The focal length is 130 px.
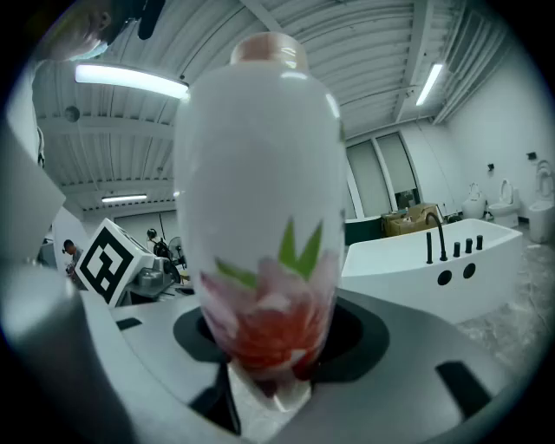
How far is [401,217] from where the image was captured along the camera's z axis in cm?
220.2

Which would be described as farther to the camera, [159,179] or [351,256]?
[159,179]

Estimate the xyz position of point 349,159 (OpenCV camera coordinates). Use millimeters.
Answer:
(2053, -1809, 3390)

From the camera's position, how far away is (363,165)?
3190 mm

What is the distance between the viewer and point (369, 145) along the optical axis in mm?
2990

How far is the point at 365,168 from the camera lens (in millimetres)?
3182

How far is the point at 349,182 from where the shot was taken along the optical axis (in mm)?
3420

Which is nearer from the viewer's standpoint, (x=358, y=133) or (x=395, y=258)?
(x=395, y=258)

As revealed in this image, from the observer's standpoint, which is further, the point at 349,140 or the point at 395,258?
the point at 349,140

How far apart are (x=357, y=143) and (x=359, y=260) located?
3.661 metres

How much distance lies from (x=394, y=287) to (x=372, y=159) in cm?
373.7

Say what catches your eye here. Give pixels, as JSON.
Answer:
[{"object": "bottle", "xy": [262, 200]}, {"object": "bathtub", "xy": [434, 278]}]

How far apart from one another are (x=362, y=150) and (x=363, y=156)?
0.626 feet

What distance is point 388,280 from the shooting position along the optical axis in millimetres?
661

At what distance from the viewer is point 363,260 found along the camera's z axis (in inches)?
39.27

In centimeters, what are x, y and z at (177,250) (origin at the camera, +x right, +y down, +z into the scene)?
(-374.7, 105.4, 410.2)

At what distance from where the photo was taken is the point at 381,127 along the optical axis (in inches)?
96.48

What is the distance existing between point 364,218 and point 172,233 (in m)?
6.718
